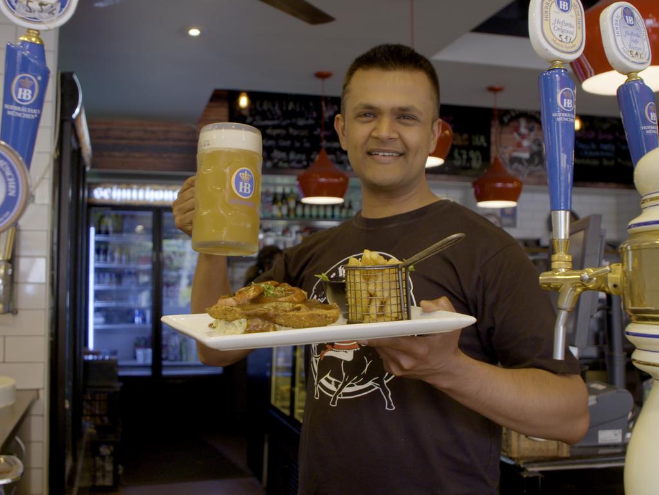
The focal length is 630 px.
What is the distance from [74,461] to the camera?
4500mm

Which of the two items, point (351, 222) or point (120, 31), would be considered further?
point (120, 31)

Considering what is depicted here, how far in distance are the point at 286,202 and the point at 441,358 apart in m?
6.61

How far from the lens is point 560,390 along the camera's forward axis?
1.22 m

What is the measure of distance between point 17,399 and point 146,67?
120 inches

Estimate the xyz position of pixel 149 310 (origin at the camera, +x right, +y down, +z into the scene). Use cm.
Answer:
(-210, 74, 735)

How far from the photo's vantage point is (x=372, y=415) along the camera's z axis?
1391 millimetres

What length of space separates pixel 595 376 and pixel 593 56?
343cm

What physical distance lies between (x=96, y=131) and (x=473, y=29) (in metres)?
3.94

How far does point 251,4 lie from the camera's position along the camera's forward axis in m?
3.88

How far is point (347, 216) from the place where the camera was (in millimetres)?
7656

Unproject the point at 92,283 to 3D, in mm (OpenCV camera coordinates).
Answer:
(-2713, 410, 7207)

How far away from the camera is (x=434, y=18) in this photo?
4.15 meters

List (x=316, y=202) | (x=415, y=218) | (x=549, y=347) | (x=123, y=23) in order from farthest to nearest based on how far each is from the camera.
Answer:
1. (x=316, y=202)
2. (x=123, y=23)
3. (x=415, y=218)
4. (x=549, y=347)

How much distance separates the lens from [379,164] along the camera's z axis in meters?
1.53

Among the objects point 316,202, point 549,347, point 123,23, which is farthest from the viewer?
point 316,202

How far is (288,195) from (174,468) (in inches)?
137

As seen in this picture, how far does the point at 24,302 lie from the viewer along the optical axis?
3.02 meters

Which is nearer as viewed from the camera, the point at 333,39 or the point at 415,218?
the point at 415,218

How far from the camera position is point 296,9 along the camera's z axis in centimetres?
304

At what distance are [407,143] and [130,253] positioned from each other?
6472 millimetres

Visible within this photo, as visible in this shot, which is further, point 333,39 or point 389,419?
point 333,39

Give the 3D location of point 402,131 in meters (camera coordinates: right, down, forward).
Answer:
(0.18, -0.28, 1.51)
